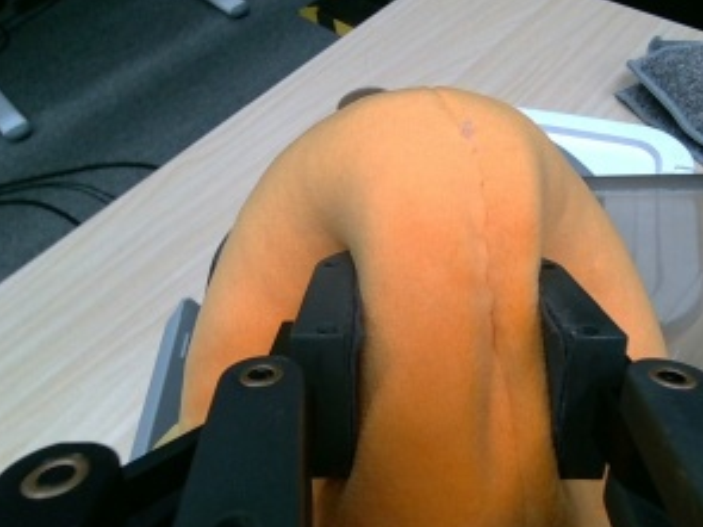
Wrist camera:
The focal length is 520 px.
[request] Which is the closer of the two, the spot at pixel (296, 180) or the soft cloth at (446, 280)? Use a full sentence.
[reply] Of the soft cloth at (446, 280) and the spot at pixel (296, 180), the one nearer the lens is the soft cloth at (446, 280).
[request] Can you tell how far the spot at pixel (325, 404) is from the camera? No need to be exact. Use a full sentence.
[reply] Along the camera's viewing axis, the spot at pixel (325, 404) is 3 inches out.
[request] i need the depth for the spot at pixel (27, 423)
No need to be exact. Use a full sentence.
[reply] The range from the camera to the spot at pixel (27, 423) is 12 inches.
[request] Determine whether the spot at pixel (244, 48) is located at a distance greater than 90 inches from the camera. (yes/no)
[reply] No
[request] What is the depth value of the spot at pixel (156, 144)? No need to be exact. Use a full sentence.
[reply] In camera coordinates, the spot at pixel (156, 144) has a depth of 54 inches.
[request] Does the gap between the lens and the spot at pixel (532, 404) exceed 1.7 inches? (yes/no)
[reply] Yes
